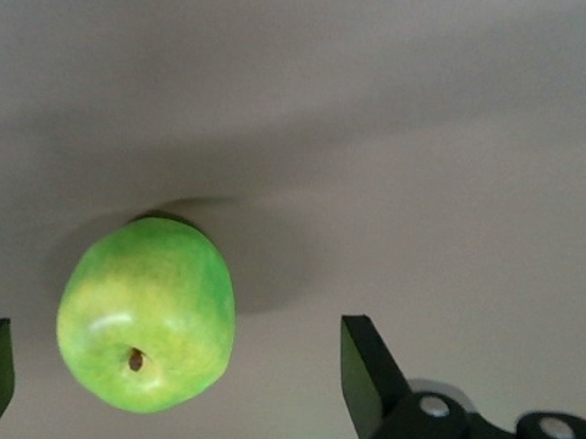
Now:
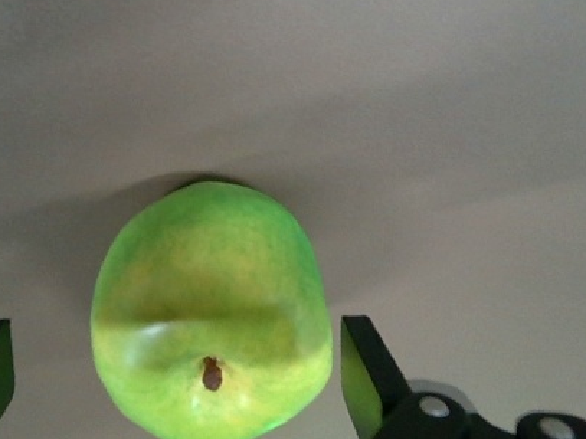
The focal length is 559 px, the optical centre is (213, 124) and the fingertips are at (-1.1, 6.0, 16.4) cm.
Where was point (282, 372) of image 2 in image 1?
[180, 362]
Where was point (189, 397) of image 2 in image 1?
[120, 375]
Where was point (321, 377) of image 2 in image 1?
[214, 368]
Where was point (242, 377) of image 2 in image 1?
[157, 364]
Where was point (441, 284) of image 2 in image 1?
[350, 300]
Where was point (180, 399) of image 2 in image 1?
[114, 375]
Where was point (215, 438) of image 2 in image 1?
[139, 404]
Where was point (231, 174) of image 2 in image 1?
[176, 212]
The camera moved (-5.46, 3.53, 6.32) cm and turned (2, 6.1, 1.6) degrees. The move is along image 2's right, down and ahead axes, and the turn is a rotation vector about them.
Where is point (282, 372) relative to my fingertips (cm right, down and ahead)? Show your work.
Match in image 1: (180, 362)
Lens distortion: small
Corrected for the turn = (180, 362) rotated by (-2, -6.1, -1.6) degrees = (126, 390)
Disparity in x = 126 - 282 = -156 px
Pixels from centre = 126 - 213 = -87 px
Depth = (focal length · move right - pixels from centre · move ahead) / disparity = (559 · (-5.46) - (-87) · 6.32) / (-156) = (-3052.14 - (-549.84)) / (-156) = -2502.3 / (-156) = 16.0 cm
Right of the camera = (x - centre x) · depth / focal length = (282 - 213) · 16.0 / 559 = 2.0 cm
Down from the camera = (y - centre y) · depth / focal length = (372 - 124) · 16.0 / 559 = 7.1 cm
From the fingertips = (right, down, depth) - fingertips = (2.0, 7.1, 16.0) - (-1.1, 6.0, 16.4) = (3.1, 1.1, -0.4) cm
If I closed now, would that point be between the fingertips? maybe
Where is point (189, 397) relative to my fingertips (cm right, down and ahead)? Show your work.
Match in image 1: (120, 375)
Lens distortion: small
Corrected for the turn = (120, 375) rotated by (-2, -6.1, -1.6) degrees = (63, 409)
Disparity in x = 63 - 189 = -126 px
Pixels from centre = 63 - 213 = -150 px
Depth = (focal length · move right - pixels from centre · move ahead) / disparity = (559 · (-5.46) - (-150) · 6.32) / (-126) = (-3052.14 - (-948)) / (-126) = -2104.14 / (-126) = 16.7 cm
Right of the camera = (x - centre x) · depth / focal length = (189 - 213) · 16.7 / 559 = -0.7 cm
Down from the camera = (y - centre y) · depth / focal length = (397 - 124) · 16.7 / 559 = 8.2 cm
From the fingertips = (right, down, depth) - fingertips = (-0.7, 8.2, 16.7) - (-1.1, 6.0, 16.4) = (0.4, 2.2, 0.3) cm
If I closed now, would that point be between the fingertips? no
